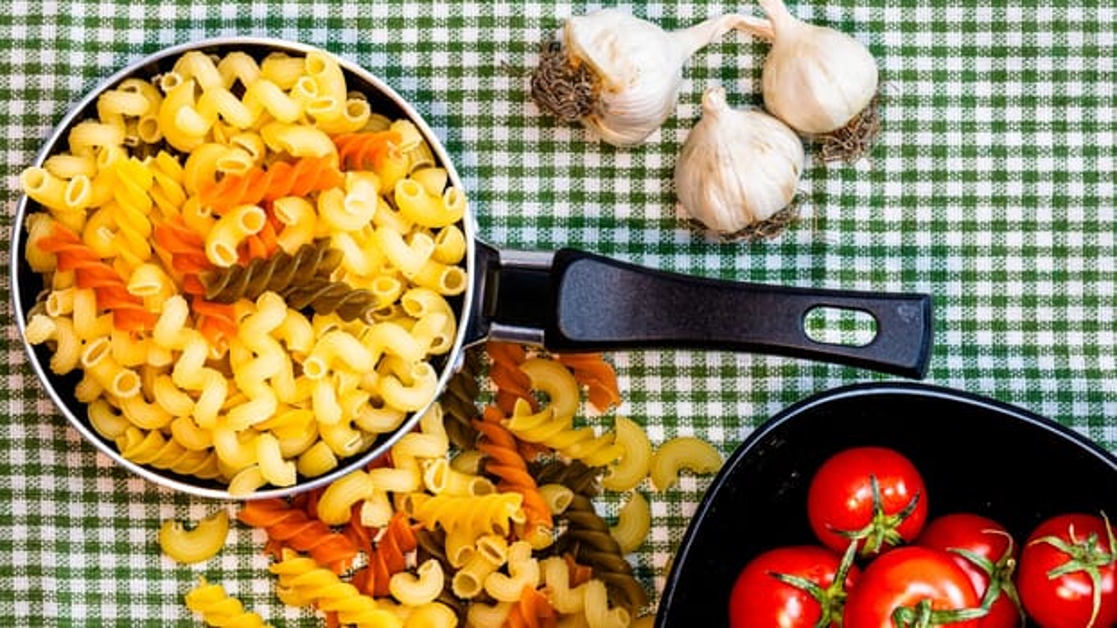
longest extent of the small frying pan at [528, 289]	30 cm
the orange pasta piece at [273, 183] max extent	5 cm
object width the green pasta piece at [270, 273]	1 cm
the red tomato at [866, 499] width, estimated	4 cm
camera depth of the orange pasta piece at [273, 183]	79 cm
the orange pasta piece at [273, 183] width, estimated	1 cm
